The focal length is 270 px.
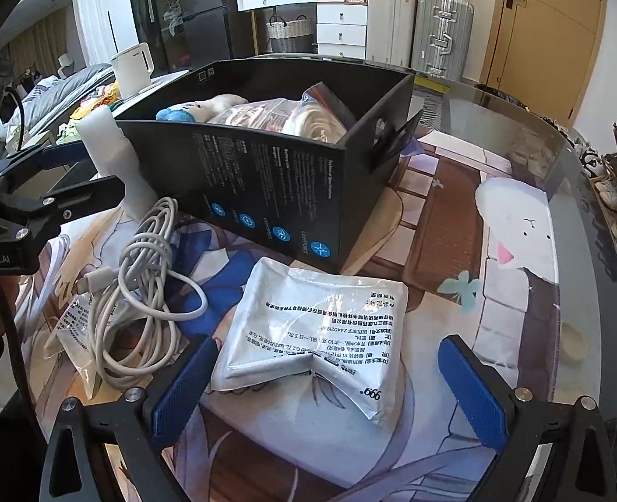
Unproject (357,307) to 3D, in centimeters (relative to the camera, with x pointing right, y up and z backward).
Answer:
(2.1, -2.5, -11.5)

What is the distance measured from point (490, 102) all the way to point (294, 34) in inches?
69.88

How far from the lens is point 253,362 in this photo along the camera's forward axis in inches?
3.80

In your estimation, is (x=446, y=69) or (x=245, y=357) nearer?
(x=245, y=357)

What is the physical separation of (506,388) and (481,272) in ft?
0.289

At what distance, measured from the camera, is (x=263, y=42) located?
1.737 metres

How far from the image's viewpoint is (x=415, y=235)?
15.0 cm

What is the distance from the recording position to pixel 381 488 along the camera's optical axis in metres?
0.074

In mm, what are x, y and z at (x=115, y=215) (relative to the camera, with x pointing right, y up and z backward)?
(-163, 31, -182)

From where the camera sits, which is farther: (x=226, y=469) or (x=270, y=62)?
(x=270, y=62)

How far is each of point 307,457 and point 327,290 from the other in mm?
75

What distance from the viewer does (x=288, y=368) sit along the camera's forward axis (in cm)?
9.7

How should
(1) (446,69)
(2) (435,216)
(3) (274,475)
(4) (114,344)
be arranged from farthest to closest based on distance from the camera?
(1) (446,69), (2) (435,216), (4) (114,344), (3) (274,475)

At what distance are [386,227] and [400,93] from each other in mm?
80

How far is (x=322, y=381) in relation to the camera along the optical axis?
0.105 meters

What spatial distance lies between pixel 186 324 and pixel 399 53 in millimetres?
1875

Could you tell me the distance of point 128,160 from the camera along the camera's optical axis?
13.9cm

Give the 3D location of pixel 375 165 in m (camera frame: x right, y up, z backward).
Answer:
(0.032, 0.042, -0.123)

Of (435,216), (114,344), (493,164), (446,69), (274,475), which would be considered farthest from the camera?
(446,69)

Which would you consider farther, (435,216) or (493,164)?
(493,164)

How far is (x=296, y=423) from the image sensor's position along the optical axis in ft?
0.311

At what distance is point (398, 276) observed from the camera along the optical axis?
13.5cm

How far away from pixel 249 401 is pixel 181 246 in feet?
0.334
